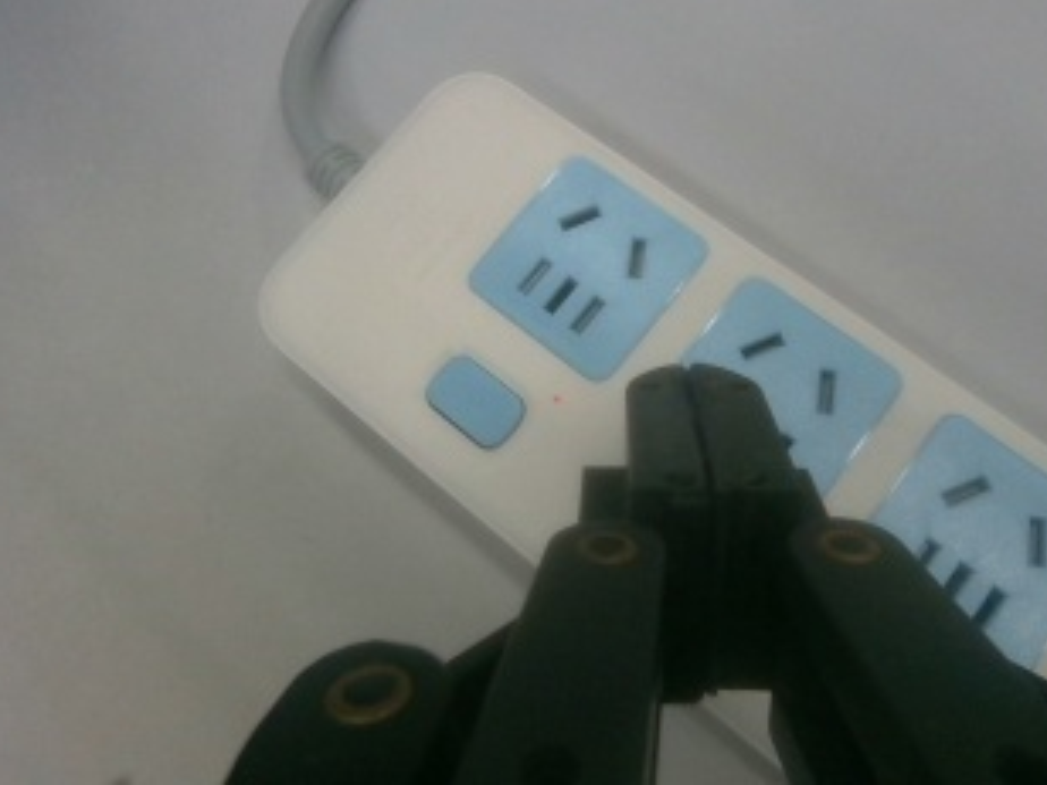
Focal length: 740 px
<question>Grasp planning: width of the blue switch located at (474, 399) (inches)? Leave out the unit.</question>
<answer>0.5</answer>
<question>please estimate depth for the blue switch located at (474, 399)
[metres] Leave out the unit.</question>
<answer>0.134</answer>
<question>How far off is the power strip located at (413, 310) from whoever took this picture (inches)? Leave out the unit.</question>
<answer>5.5</answer>
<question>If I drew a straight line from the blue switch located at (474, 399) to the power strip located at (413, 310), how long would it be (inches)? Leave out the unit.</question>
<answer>0.8</answer>
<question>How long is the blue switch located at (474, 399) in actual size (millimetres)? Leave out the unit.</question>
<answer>18</answer>
